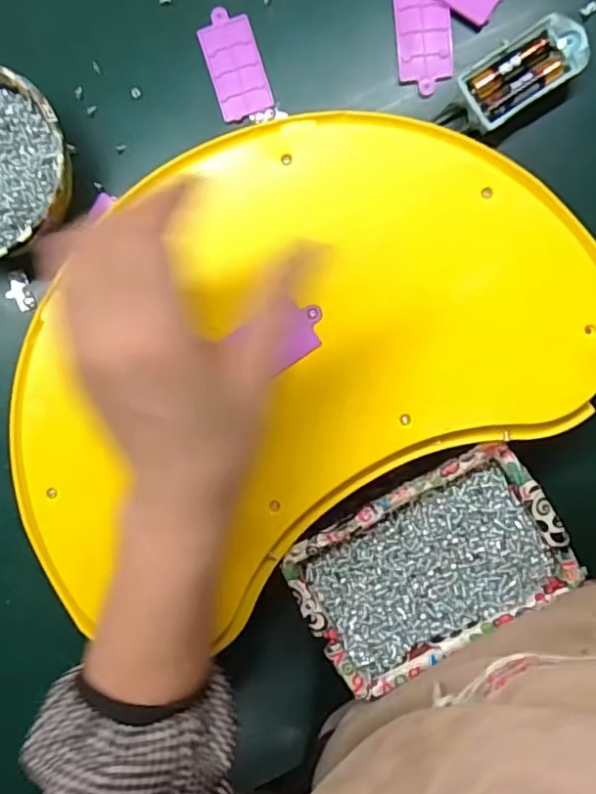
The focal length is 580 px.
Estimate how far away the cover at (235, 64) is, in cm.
36.4
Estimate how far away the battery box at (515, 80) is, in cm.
34.8
